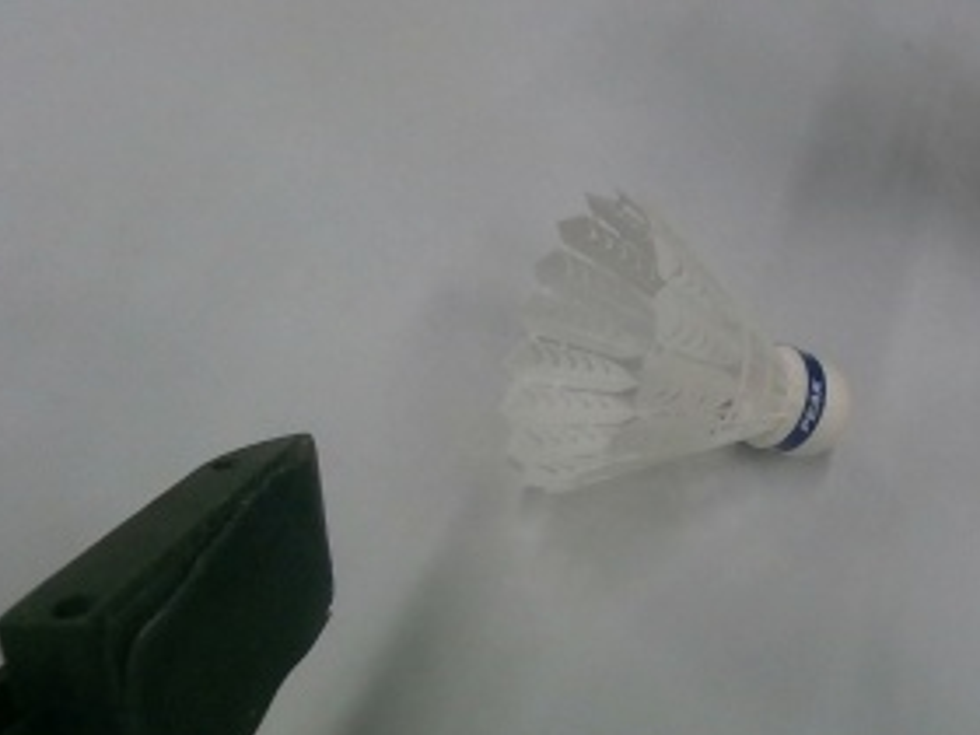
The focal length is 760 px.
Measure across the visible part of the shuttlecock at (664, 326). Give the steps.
True span ~ 4.8 cm
Edges: (648, 213), (683, 452)
Span in the image = sqrt((683 - 648)**2 + (452 - 213)**2) = 242 px
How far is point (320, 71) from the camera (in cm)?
21.7
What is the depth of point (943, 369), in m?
0.23
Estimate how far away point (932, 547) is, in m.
0.19
